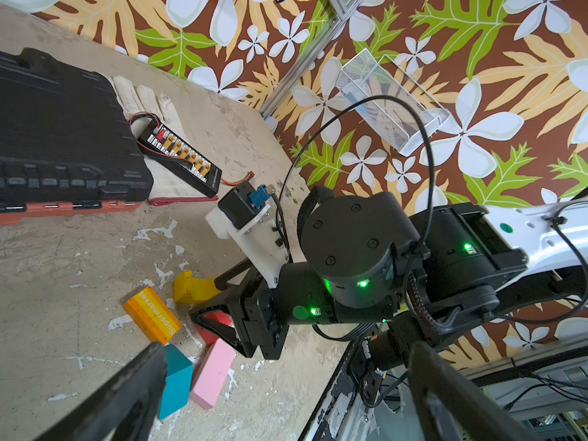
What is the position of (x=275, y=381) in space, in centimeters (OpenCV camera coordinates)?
(-2.6, 20.9, 34.2)

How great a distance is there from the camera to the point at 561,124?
1.842 ft

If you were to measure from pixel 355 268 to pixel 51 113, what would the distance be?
33.1 cm

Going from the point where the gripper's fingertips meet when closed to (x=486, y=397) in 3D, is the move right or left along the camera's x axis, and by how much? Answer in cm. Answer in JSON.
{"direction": "right", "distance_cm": 5.6}

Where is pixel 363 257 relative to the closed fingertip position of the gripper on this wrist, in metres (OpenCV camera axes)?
(0.045, -0.029, 0.054)

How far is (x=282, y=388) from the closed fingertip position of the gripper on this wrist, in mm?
303

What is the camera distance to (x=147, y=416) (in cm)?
8.1

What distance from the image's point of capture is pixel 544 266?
20.7 centimetres

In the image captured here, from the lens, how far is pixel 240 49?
685 mm

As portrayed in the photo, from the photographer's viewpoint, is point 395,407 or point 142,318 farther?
point 395,407

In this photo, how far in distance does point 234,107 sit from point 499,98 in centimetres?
70.3

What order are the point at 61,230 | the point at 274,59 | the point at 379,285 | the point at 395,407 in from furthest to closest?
the point at 274,59
the point at 395,407
the point at 61,230
the point at 379,285

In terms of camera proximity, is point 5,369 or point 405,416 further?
point 405,416

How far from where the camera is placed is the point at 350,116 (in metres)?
0.805

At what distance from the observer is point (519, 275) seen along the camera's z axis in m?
0.195

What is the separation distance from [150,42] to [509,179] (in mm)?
904

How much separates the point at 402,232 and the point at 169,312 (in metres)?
0.256

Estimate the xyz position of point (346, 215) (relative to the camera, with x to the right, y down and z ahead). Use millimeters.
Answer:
(35, -3, 166)

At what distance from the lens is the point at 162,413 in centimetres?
22.7

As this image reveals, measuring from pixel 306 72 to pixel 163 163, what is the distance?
2.244ft

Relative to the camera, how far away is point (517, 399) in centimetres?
66.7

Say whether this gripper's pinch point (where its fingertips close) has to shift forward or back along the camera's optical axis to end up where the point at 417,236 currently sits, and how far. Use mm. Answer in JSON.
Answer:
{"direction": "forward", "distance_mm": 54}

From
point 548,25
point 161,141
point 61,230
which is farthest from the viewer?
point 548,25

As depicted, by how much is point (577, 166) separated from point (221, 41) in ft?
2.898

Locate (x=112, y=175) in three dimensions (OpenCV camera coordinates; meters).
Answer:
(-0.197, -0.046, 0.260)

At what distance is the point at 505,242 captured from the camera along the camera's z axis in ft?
0.664

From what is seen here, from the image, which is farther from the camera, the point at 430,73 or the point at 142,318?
the point at 430,73
